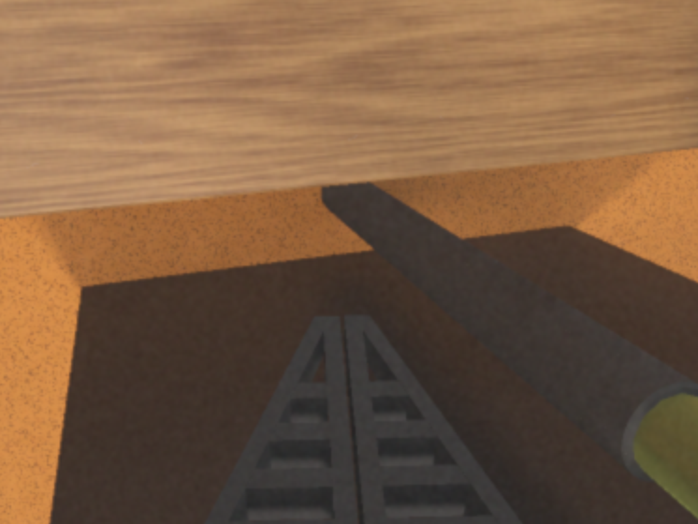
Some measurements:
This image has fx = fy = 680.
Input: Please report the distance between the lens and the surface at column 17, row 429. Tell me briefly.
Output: Approximately 50 in.
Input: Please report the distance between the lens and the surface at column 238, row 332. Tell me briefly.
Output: Approximately 41 in.
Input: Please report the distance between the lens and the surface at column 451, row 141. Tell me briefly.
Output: Approximately 18 in.
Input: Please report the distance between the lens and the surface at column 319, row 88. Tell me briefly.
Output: Approximately 16 in.
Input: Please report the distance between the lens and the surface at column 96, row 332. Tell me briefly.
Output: Approximately 41 in.
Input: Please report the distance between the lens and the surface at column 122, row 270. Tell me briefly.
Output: Approximately 49 in.
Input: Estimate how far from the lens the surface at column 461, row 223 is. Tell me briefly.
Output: Its depth is about 57 in.
